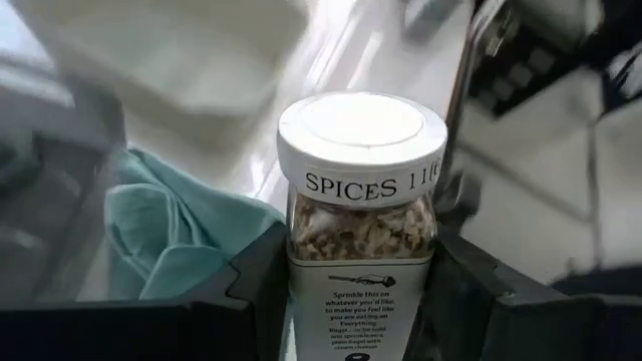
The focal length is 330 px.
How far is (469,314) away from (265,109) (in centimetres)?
29.4

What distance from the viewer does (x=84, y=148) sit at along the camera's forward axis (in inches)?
10.14

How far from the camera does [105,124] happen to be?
0.270 metres

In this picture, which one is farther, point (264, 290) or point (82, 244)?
point (82, 244)

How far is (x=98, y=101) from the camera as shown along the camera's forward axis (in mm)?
274

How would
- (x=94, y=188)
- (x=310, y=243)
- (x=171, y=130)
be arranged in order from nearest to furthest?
(x=310, y=243), (x=94, y=188), (x=171, y=130)

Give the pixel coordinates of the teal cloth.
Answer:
(172, 236)

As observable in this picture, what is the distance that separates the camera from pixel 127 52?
29.7 cm

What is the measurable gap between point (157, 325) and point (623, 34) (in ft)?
2.601

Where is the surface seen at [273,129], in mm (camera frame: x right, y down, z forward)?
(-50, -54, 325)

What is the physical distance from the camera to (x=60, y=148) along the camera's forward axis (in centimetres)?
25.1

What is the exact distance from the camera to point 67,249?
0.230 m

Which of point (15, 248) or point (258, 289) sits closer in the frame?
point (258, 289)

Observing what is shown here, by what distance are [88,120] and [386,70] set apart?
327 mm

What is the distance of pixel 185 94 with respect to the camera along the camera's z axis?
0.304 meters

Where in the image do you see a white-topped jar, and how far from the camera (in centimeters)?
(362,217), 8.2 centimeters

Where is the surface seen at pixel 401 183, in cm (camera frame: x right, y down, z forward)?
(1.8, 0.0, 7.6)

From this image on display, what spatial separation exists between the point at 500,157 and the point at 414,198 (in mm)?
1720

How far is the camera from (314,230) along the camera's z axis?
83 mm
